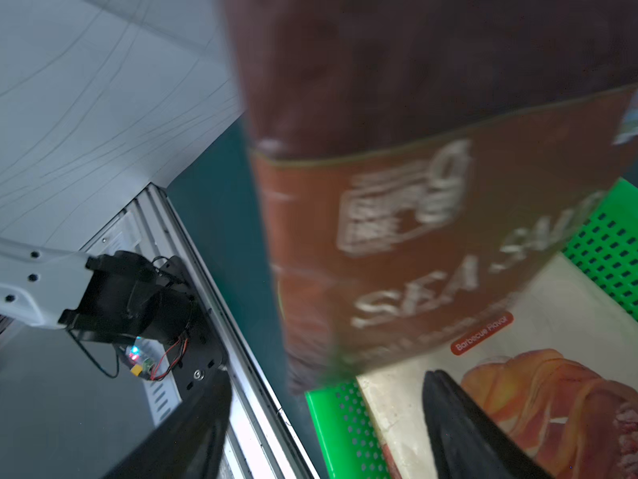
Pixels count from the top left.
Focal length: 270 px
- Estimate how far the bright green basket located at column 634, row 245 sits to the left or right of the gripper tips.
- 22.0 centimetres right
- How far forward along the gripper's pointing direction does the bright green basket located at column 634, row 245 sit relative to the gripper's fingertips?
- 10.6 centimetres
